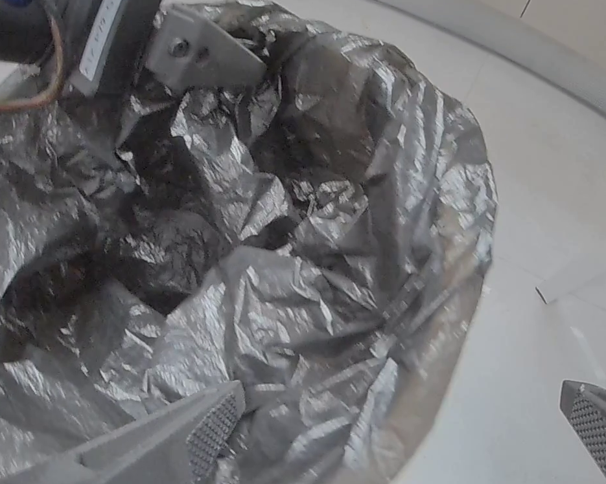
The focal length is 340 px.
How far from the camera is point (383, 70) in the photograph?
0.123 meters

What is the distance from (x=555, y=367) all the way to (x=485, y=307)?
4.34 inches

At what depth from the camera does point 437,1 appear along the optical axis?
0.538m

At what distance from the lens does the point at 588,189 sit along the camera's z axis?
399mm

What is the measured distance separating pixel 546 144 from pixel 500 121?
89mm

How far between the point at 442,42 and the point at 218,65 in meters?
0.607

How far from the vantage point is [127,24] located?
94 mm

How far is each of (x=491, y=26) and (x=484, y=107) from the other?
0.707ft

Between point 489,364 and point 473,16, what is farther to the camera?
point 473,16

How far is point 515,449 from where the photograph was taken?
263mm

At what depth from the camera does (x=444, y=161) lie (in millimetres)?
103

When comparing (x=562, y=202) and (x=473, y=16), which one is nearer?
(x=562, y=202)

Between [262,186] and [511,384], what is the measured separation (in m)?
0.320

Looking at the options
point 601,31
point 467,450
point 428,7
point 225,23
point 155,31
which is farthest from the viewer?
point 428,7

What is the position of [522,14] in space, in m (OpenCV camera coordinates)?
(0.350, -0.395, 0.412)

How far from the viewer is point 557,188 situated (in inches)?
15.75

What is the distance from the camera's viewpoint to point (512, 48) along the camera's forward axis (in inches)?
20.30

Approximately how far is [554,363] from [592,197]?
0.289 metres

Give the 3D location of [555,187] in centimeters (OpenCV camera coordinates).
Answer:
(37.1, -8.0, 40.0)

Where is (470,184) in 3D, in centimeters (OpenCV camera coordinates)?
(5.4, -1.9, 10.0)

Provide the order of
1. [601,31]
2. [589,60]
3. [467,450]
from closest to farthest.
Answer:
[467,450] → [601,31] → [589,60]

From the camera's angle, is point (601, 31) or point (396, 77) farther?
point (601, 31)

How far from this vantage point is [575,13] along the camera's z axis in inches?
13.72
